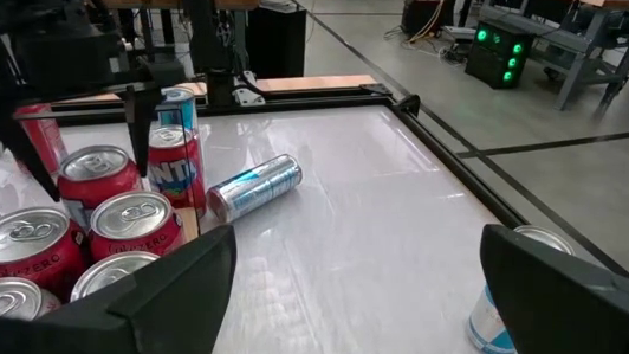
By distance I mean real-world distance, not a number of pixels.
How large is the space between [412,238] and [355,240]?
0.080m

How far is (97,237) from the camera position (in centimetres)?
26.6

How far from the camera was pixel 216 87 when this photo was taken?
777mm

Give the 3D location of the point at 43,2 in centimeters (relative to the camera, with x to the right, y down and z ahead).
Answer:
(-19.2, -12.3, 27.6)

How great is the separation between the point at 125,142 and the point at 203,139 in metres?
0.133

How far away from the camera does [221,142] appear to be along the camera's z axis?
704mm

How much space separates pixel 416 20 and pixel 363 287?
17.188ft

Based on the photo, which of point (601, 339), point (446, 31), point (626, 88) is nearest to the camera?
point (601, 339)

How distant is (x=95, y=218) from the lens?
0.901ft

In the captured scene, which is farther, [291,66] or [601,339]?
[291,66]

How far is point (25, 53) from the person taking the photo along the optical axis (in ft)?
0.873

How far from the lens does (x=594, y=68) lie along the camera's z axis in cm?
333.8

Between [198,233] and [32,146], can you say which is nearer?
[32,146]

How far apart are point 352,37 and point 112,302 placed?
16.824 ft

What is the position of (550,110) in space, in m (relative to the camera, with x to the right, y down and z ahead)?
(2.068, -0.580, 3.310)

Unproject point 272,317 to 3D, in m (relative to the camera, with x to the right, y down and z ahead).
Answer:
(-0.045, 0.150, 0.408)

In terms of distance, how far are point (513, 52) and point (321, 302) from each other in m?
3.814

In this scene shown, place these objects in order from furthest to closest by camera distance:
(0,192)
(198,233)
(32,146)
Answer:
(0,192), (198,233), (32,146)

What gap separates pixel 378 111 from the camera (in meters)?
0.854

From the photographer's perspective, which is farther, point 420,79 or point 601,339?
point 420,79

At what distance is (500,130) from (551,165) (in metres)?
0.498

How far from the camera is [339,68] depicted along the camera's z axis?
3.854 metres

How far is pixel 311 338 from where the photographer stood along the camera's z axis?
391 mm
